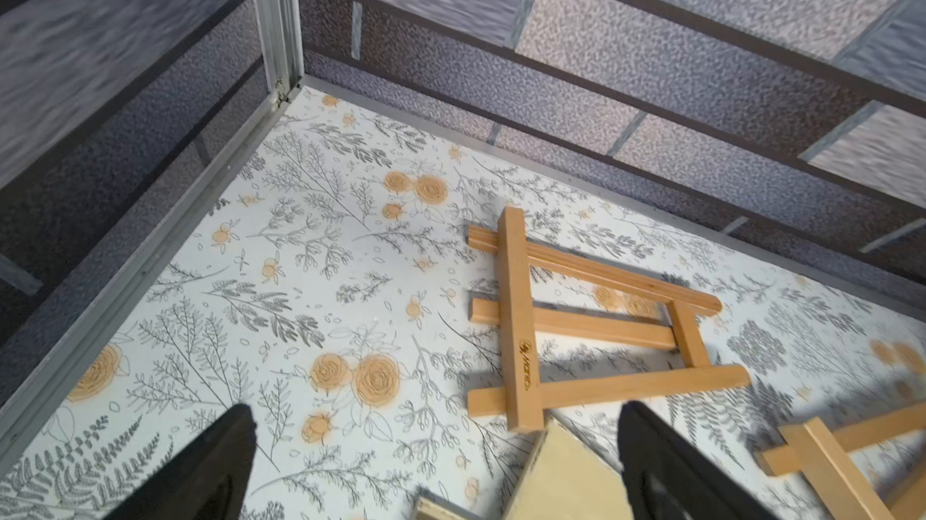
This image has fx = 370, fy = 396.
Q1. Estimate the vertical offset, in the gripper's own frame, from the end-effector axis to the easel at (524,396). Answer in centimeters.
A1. 16.4cm down.

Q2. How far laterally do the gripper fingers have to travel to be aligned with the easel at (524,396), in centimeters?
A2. 7.1cm right.

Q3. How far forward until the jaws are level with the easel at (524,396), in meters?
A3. Approx. 0.133m.

